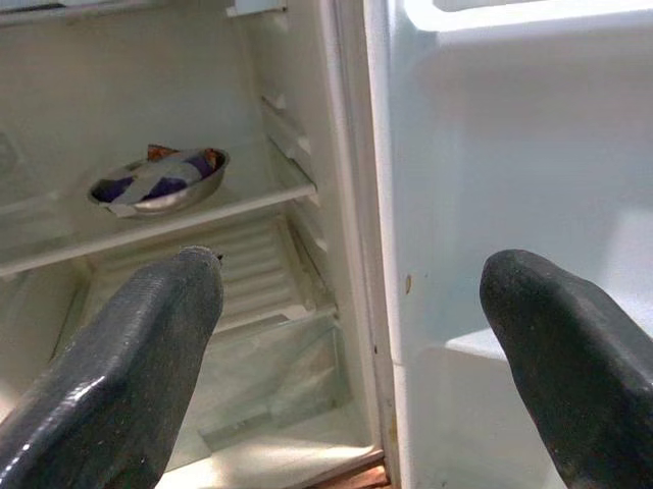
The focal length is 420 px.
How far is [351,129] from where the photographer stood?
339 millimetres

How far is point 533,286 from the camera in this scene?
0.079m

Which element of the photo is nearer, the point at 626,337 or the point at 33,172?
the point at 626,337

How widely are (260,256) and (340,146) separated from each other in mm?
337

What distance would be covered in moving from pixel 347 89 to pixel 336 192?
0.116m

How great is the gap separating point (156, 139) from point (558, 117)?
0.559 metres

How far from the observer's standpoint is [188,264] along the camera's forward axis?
8.2 cm

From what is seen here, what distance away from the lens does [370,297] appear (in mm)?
431

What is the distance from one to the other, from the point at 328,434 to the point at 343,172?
46.7 centimetres

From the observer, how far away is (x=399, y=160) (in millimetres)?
234

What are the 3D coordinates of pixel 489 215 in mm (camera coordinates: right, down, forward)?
(116, -22, 298)

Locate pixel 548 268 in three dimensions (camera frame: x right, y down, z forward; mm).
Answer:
(43, 4, 80)

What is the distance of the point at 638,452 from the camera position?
58 mm

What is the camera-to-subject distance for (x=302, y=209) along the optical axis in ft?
1.931

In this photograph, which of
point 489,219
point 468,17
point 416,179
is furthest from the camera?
point 489,219

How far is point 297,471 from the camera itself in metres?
0.625

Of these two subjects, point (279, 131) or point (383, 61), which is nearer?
point (383, 61)
